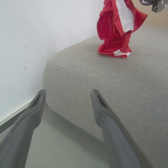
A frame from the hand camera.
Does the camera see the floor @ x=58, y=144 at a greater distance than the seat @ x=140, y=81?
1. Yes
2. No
1. Yes

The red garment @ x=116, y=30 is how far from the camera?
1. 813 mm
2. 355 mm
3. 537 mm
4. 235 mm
2. 355 mm

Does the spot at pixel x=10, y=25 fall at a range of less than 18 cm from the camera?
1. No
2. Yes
1. No

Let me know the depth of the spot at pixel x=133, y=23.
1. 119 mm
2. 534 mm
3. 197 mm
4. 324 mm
4. 324 mm

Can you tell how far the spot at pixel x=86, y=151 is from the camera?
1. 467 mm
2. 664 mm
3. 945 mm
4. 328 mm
1. 467 mm

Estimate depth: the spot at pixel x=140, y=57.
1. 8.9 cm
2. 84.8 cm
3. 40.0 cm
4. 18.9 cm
3. 40.0 cm

